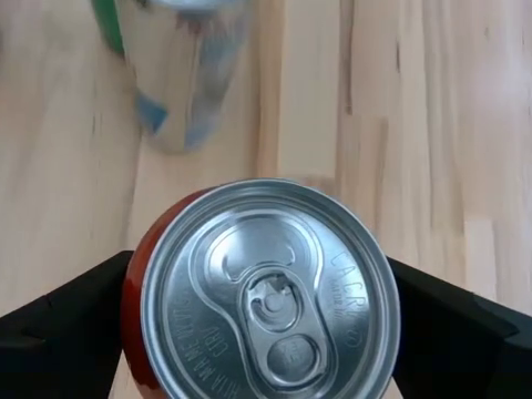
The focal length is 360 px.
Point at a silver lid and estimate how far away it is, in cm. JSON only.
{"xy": [269, 300], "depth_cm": 7.3}
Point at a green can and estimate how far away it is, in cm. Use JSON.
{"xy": [110, 26], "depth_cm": 21.3}
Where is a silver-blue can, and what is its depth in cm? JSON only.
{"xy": [183, 33], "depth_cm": 14.1}
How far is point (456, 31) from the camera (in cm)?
28.4
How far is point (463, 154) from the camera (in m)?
0.27
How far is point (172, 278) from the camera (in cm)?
7.2
